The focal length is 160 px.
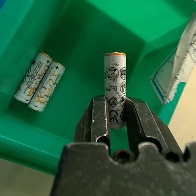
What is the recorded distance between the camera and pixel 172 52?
0.455 ft

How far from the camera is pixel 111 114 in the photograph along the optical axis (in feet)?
0.32

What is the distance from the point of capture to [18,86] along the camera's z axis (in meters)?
0.16

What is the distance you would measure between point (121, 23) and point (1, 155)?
176mm

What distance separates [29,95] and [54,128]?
1.68 inches

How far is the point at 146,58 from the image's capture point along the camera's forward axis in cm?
18.8

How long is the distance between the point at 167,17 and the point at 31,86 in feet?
0.47

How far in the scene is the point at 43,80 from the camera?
0.16m

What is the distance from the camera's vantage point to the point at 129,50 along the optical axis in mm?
196

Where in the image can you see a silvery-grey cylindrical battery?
(115, 89)

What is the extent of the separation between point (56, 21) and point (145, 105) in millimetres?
137

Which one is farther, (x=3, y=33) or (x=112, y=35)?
(x=112, y=35)

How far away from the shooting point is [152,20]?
0.16 m

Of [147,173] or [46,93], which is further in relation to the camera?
[46,93]

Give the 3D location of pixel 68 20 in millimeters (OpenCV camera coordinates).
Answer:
(-32, -85, 177)

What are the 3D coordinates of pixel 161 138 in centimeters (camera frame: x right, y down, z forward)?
(2.5, 1.6, 6.2)

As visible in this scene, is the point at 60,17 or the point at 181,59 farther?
the point at 60,17

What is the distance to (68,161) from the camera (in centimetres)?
5.3

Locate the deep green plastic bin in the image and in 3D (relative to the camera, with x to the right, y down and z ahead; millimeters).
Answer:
(77,36), at (-23, -68, 180)
